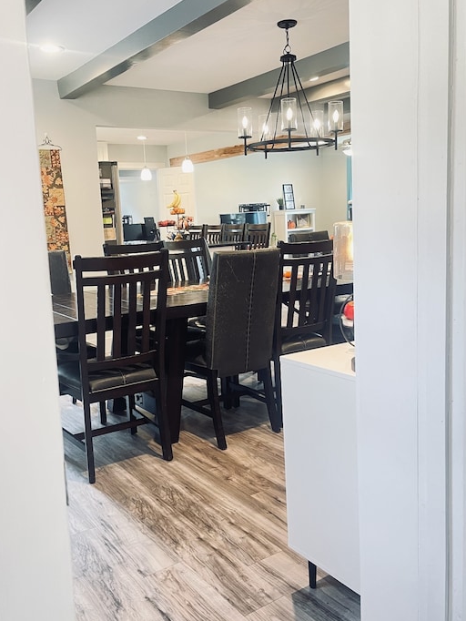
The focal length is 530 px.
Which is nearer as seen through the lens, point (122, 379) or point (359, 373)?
point (359, 373)

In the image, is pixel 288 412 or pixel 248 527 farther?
pixel 248 527

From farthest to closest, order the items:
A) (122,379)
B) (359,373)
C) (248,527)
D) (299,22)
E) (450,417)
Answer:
(299,22) → (122,379) → (248,527) → (359,373) → (450,417)

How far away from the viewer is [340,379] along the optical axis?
1498mm

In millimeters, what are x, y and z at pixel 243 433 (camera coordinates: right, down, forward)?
(59, 712, 3129)

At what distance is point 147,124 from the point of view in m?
5.64

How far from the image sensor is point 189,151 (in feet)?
31.0

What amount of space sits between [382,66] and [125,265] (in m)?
1.61

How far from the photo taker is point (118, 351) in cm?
262

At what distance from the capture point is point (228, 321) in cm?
277

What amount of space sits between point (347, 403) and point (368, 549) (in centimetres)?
36

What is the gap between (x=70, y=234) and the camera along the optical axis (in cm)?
531

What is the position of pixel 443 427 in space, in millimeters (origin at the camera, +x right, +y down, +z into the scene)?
(414, 229, 1076)

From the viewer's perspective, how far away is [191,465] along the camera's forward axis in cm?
275

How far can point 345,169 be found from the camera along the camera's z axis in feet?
32.5

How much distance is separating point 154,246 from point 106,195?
3.69 meters

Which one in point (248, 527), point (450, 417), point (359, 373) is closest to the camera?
point (450, 417)

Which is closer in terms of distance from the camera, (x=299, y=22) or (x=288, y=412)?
(x=288, y=412)

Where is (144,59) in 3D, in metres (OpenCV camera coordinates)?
(-0.71, -2.00, 4.13)

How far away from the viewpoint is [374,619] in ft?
4.38

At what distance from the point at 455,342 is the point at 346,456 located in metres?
0.62

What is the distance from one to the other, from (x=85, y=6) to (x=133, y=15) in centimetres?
35

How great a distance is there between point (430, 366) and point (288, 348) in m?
2.13
